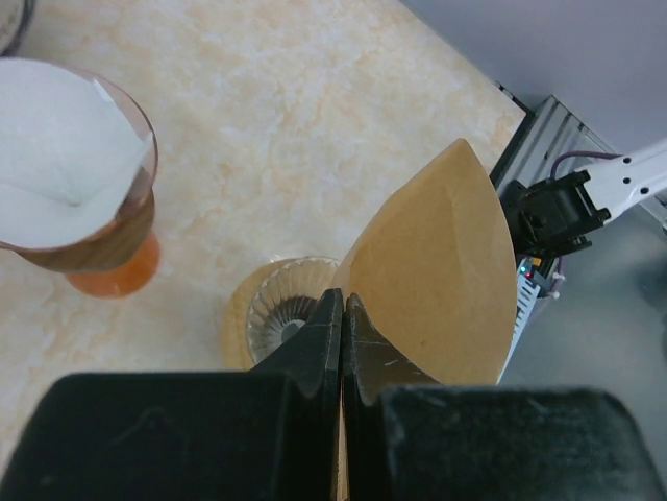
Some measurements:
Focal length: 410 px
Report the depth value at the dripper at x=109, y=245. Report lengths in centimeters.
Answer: 28.4
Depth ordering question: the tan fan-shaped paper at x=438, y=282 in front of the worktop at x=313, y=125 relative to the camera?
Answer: Yes.
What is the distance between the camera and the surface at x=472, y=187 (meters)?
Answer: 0.157
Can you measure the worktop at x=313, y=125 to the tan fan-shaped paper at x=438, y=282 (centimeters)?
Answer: 43.3
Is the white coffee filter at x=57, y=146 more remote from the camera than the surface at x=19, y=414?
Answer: No.
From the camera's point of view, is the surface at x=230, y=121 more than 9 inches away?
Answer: Yes.
